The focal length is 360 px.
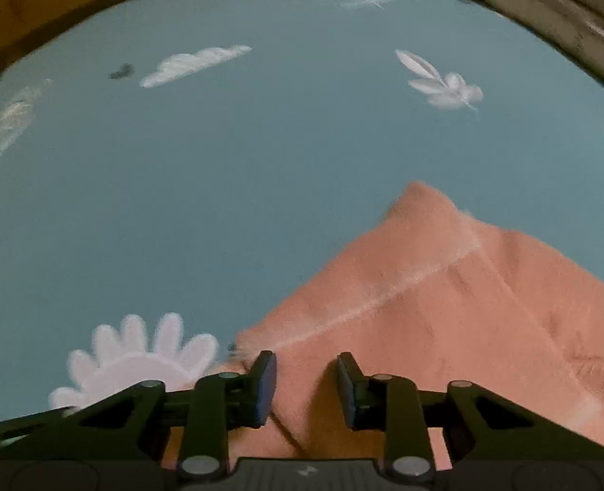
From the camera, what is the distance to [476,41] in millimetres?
397

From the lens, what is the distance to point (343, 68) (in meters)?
0.342

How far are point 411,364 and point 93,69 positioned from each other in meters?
0.564

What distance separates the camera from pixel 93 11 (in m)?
0.600

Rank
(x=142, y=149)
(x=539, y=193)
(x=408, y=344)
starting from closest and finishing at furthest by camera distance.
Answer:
1. (x=408, y=344)
2. (x=539, y=193)
3. (x=142, y=149)

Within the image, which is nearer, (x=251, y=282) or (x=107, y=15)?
(x=251, y=282)

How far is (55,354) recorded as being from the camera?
191 millimetres

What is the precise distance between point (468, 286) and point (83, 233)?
0.902 ft

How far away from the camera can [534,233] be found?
0.705ft

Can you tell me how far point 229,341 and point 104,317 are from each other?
90mm

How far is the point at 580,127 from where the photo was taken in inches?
11.45

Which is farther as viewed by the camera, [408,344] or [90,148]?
[90,148]

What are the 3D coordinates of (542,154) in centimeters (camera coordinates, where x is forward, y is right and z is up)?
(26.3, 21.7, 8.9)

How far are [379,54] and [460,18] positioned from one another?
23.8 centimetres

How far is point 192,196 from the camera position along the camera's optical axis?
0.252 m

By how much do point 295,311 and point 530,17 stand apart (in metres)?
0.655

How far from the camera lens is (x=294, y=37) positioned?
39.7cm

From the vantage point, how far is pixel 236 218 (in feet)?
0.776

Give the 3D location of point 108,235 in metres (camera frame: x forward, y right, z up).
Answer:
(0.241, -0.146, 0.010)

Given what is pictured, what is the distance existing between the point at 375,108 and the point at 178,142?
0.574 ft

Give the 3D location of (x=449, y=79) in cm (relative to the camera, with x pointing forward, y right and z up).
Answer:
(32.9, 15.5, 18.1)

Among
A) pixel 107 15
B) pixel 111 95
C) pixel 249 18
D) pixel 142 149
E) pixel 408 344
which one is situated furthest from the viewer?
pixel 107 15

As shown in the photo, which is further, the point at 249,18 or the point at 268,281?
the point at 249,18
